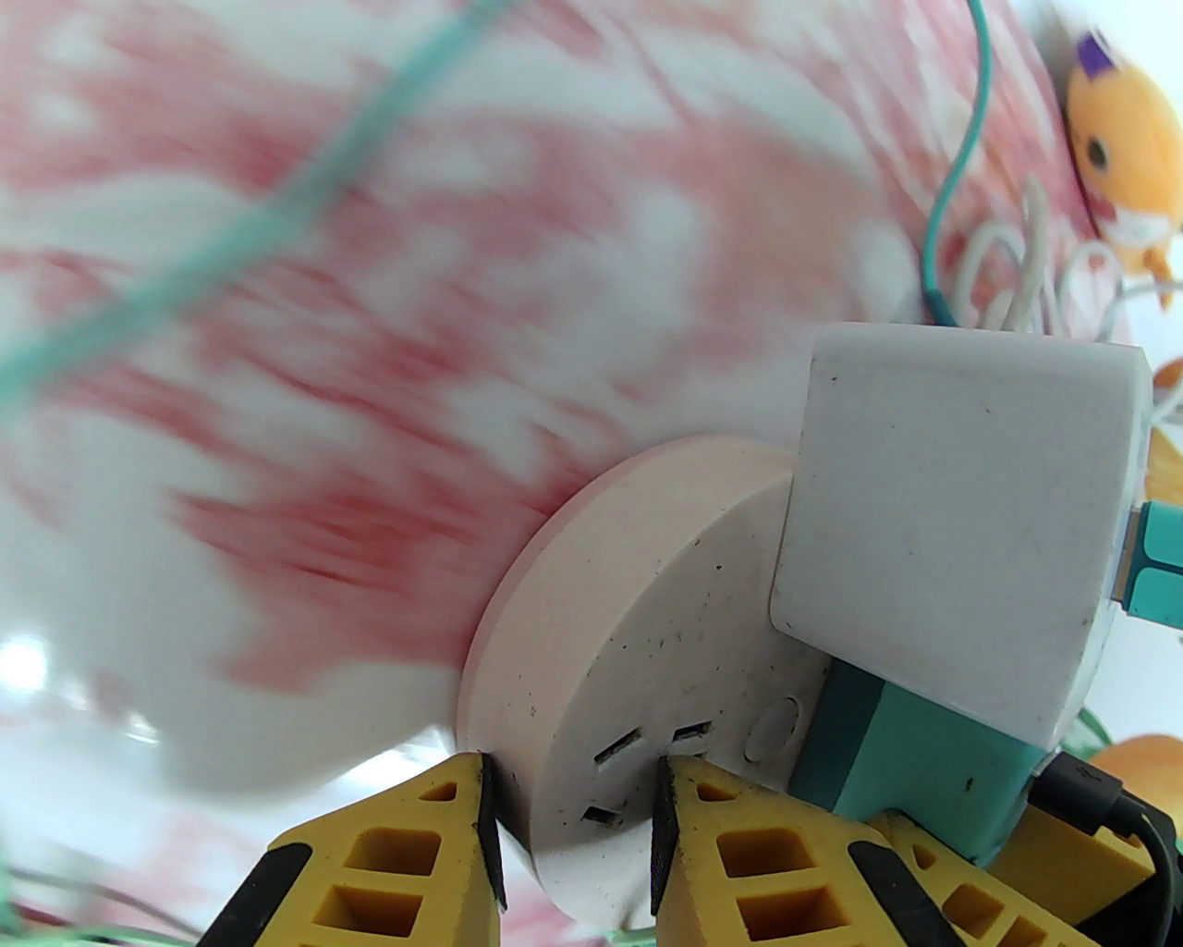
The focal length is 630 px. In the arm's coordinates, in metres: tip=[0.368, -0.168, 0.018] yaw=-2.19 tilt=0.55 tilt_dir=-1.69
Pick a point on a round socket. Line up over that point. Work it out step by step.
Round socket: at (648, 601)
Where the gripper would land: (541, 763)
Gap right in the picture ≈ 0.008 m
Gap up in the picture ≈ 0.032 m
Picture right, in the arm's axes = (cos(yaw), sin(yaw)) = (cos(-2.19), sin(-2.19)) = (-0.580, -0.814)
Picture up, in the arm's axes = (-sin(yaw), cos(yaw)) = (0.814, -0.580)
Move = gap right · picture right + gap up · picture up = 0.008 · (-0.580, -0.814) + 0.032 · (0.814, -0.580) = (0.021, -0.025) m
Target = tip + move = (0.368, -0.168) + (0.021, -0.025) = (0.389, -0.193) m
Length of the move = √(0.021² + (-0.025)²) = 0.033 m
Already lined up (within 0.02 m)? 0.033 ≥ 0.02, so no
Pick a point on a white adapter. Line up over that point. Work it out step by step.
White adapter: at (952, 538)
Where the gripper would land: (541, 763)
Gap right in the picture ≈ 0.032 m
Gap up in the picture ≈ 0.044 m
Picture right, in the arm's axes = (cos(yaw), sin(yaw)) = (cos(-2.19), sin(-2.19)) = (-0.580, -0.814)
Picture up, in the arm's axes = (-sin(yaw), cos(yaw)) = (0.814, -0.580)
Move = gap right · picture right + gap up · picture up = 0.032 · (-0.580, -0.814) + 0.044 · (0.814, -0.580) = (0.017, -0.052) m
Target = tip + move = (0.368, -0.168) + (0.017, -0.052) = (0.385, -0.220) m
Length of the move = √(0.017² + (-0.052)²) = 0.055 m
Already lined up (within 0.02 m)? 0.055 ≥ 0.02, so no
